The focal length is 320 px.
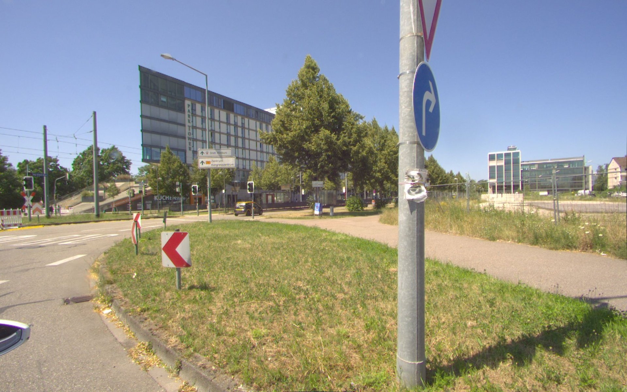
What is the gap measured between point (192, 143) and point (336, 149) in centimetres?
5992

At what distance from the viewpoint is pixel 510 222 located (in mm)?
10835

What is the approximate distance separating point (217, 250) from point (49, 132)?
110ft

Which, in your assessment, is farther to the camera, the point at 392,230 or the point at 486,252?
the point at 392,230

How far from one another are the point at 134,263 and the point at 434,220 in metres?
11.3

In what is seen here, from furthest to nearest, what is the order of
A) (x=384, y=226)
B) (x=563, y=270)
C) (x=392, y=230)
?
(x=384, y=226), (x=392, y=230), (x=563, y=270)

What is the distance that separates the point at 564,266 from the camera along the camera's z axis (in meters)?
6.57

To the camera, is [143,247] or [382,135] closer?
[143,247]

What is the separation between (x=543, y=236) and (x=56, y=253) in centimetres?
1380

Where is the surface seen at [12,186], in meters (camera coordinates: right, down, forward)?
(-65.60, -3.17, 69.82)

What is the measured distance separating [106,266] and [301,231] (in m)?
8.30

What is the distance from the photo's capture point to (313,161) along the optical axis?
28.1 m

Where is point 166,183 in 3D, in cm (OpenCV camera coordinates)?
(-2601, -309, 5661)

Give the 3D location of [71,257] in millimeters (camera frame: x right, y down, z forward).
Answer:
(-6470, 1420, 8536)

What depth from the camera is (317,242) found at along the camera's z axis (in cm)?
1003

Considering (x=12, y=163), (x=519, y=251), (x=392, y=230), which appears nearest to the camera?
(x=519, y=251)

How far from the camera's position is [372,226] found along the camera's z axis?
1683 centimetres

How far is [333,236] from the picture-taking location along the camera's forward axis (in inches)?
471

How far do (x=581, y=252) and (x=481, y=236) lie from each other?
3.15 metres

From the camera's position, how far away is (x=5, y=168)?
70702 mm

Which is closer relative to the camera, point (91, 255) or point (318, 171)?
point (91, 255)

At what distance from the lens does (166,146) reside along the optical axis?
7192 centimetres

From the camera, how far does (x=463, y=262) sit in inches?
287
